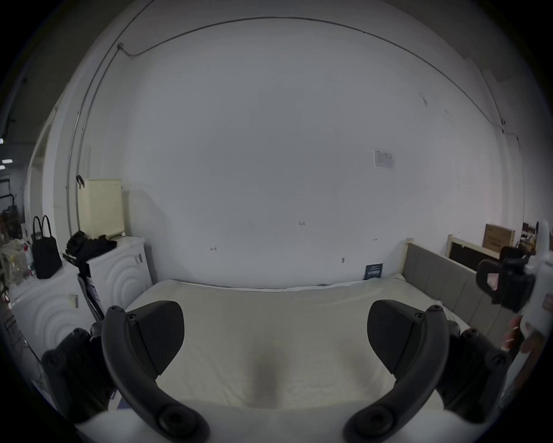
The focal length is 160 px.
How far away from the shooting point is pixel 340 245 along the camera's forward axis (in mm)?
1154

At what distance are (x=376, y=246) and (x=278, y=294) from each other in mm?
852

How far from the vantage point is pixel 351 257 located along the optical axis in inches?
46.04

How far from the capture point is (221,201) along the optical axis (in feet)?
3.645

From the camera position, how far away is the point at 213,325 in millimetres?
695

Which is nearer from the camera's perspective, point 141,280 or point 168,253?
point 141,280

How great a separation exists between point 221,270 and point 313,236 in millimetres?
746

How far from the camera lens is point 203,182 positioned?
3.575 ft

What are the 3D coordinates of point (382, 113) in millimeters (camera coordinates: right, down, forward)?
(890, -912, 982)

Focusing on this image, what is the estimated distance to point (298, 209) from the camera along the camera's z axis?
1117mm

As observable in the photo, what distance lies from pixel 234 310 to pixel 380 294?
0.964 meters

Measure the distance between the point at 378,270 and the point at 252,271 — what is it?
1054mm

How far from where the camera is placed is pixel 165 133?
1021 millimetres

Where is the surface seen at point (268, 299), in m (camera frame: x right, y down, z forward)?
(-0.055, 0.490, 0.970)

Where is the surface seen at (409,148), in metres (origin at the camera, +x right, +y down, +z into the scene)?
(1.167, -0.648, 1.026)

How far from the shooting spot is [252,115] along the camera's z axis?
3.314ft

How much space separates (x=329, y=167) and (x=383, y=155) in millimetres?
498

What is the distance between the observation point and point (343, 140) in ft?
3.400

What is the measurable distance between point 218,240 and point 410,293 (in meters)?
1.473
